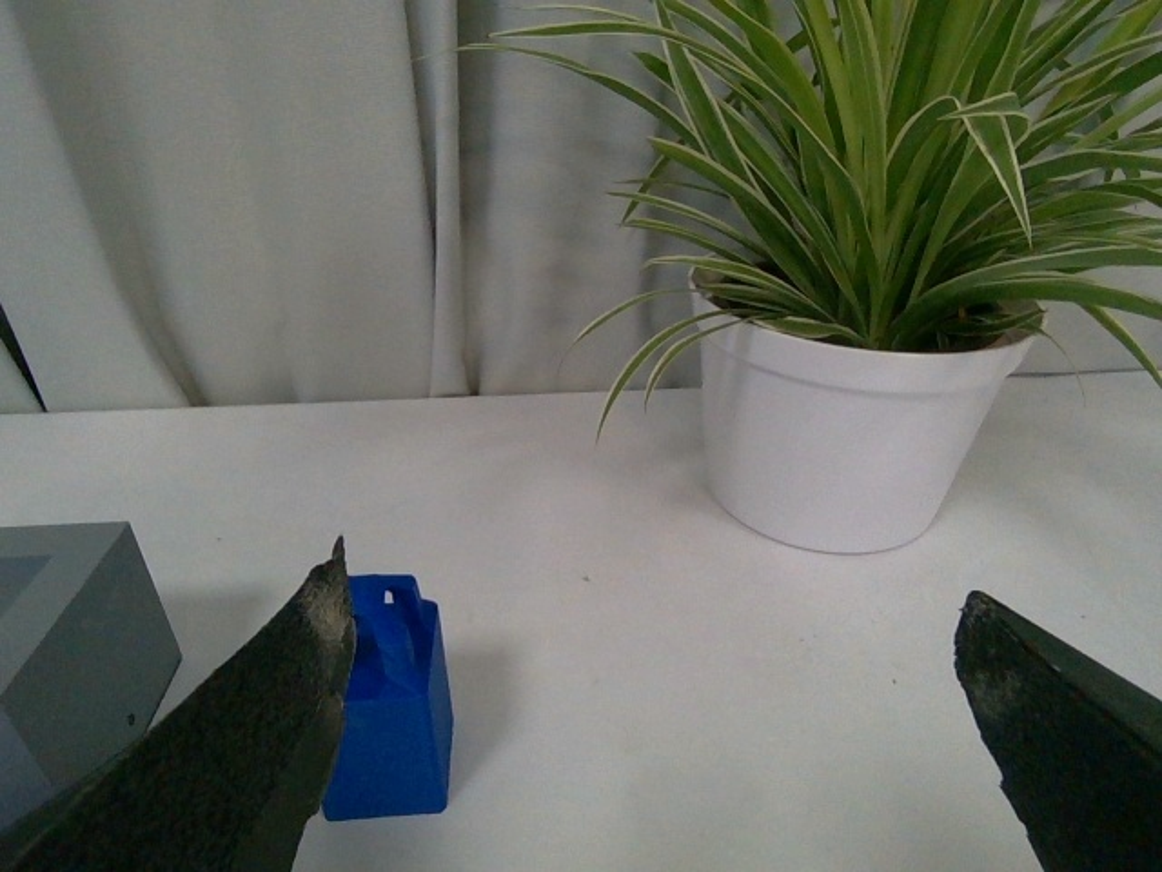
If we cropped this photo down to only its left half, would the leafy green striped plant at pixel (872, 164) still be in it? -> no
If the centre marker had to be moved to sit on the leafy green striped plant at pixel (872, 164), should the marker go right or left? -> right
